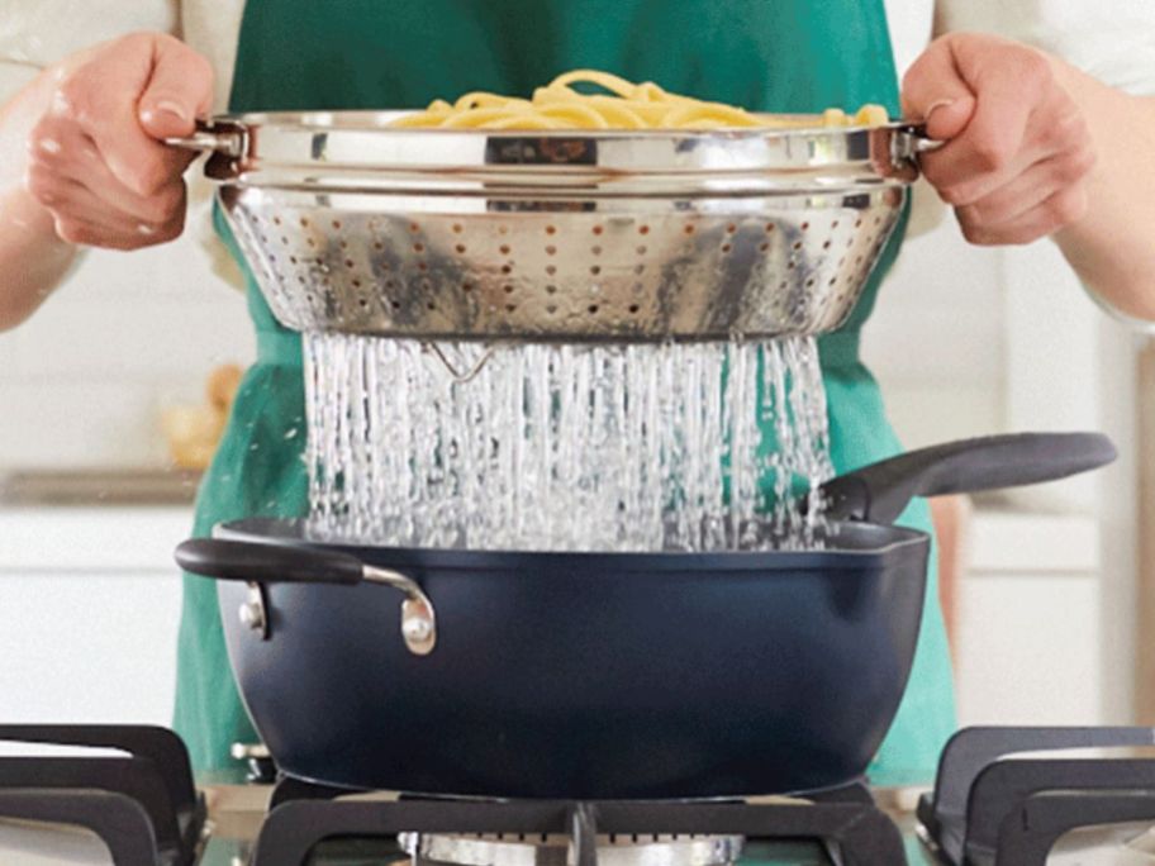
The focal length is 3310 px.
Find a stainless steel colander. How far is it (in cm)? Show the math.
Location: (556, 223)
Edges: (227, 213), (890, 228)
Size in pixels = √((890 - 227)² + (228 - 213)²) = 663 px
True size ≈ 25.2 cm
Distance = focal length × true size / size in pixels = 3310 × 25.2 / 663 = 125.8 cm
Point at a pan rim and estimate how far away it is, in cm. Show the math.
Location: (592, 557)
Edges: (212, 532), (926, 542)
Size in pixels = √((926 - 212)² + (542 - 532)²) = 714 px
True size ≈ 27.8 cm
Distance = focal length × true size / size in pixels = 3310 × 27.8 / 714 = 128.9 cm
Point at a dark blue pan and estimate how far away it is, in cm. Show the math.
Location: (600, 648)
Edges: (246, 686), (1113, 452)
Size in pixels = √((1113 - 246)² + (686 - 452)²) = 898 px
True size ≈ 35.4 cm
Distance = focal length × true size / size in pixels = 3310 × 35.4 / 898 = 130.5 cm
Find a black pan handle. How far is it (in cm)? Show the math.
Location: (961, 471)
Edges: (825, 499), (1113, 446)
Size in pixels = √((1113 - 825)² + (499 - 446)²) = 293 px
True size ≈ 13.0 cm
Distance = focal length × true size / size in pixels = 3310 × 13.0 / 293 = 146.9 cm
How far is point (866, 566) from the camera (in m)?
1.310
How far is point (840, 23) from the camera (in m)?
1.711
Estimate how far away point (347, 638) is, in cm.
131.3
